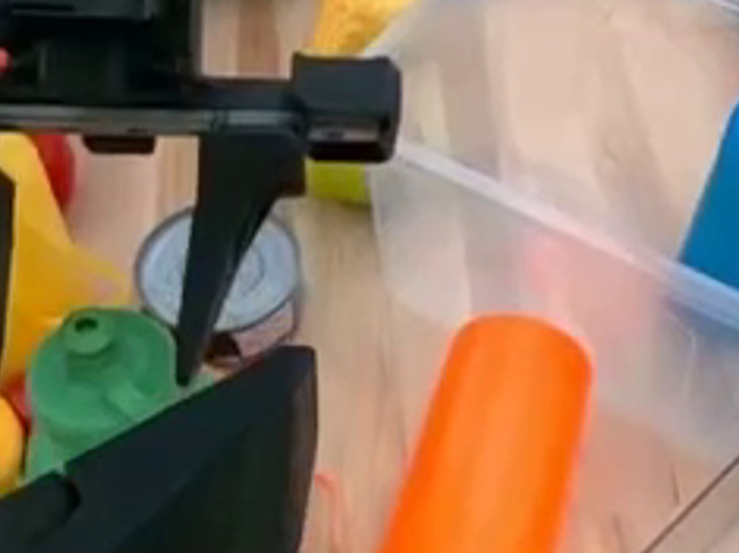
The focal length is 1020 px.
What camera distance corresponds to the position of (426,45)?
1.689ft

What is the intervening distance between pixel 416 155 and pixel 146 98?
16.2 centimetres

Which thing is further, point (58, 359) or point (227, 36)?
point (227, 36)

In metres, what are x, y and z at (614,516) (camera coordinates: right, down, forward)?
(0.120, 0.117, 0.491)

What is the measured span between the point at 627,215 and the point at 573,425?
19.0 centimetres

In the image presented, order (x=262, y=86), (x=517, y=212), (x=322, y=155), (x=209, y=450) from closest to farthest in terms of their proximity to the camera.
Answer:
(x=209, y=450) < (x=262, y=86) < (x=322, y=155) < (x=517, y=212)

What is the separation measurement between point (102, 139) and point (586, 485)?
0.288 metres

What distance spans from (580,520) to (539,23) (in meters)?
0.301

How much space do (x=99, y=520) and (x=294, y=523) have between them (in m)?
0.033

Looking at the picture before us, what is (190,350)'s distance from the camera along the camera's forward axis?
0.313m

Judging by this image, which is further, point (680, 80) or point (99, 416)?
point (680, 80)

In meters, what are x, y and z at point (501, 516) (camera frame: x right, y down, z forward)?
(0.055, 0.097, 0.418)

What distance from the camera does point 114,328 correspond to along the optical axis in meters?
0.338

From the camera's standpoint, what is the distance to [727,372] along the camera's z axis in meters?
0.433

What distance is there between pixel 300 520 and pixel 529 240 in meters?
0.356

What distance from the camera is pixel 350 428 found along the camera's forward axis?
1.724 feet

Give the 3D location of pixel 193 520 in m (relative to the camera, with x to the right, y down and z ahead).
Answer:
(-0.013, 0.018, 0.079)

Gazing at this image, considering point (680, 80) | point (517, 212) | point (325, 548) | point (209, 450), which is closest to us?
point (209, 450)

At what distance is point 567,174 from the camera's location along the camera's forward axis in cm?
62.5

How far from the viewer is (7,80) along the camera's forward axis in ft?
1.021

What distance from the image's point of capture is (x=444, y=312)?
553 millimetres

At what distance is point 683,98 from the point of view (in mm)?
601

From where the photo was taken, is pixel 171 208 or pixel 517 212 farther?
pixel 171 208
